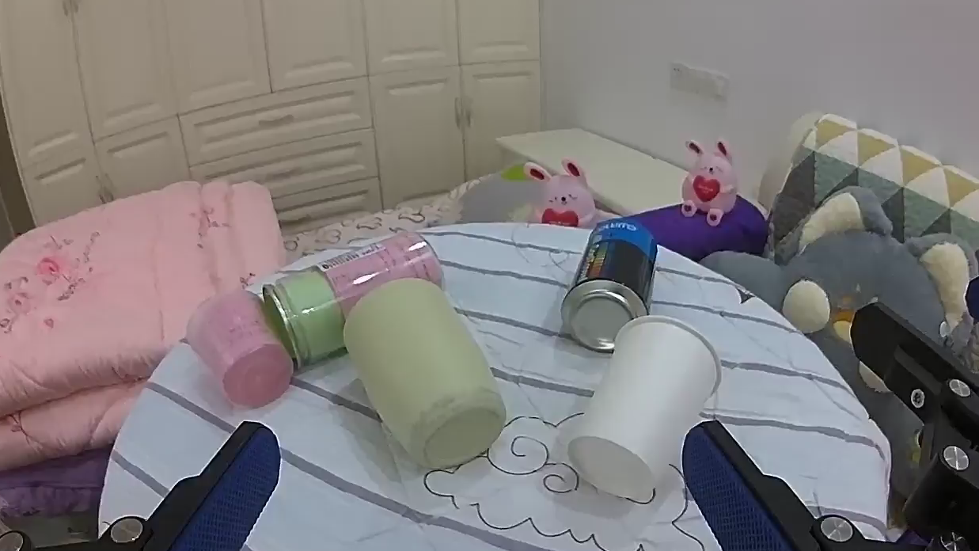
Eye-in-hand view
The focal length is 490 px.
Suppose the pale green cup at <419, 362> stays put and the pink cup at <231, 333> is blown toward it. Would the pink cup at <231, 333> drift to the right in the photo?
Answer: Yes.
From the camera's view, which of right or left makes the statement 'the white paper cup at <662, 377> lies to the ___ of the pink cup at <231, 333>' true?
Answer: Right.
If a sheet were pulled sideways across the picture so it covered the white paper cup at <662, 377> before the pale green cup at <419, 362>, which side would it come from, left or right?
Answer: Right.
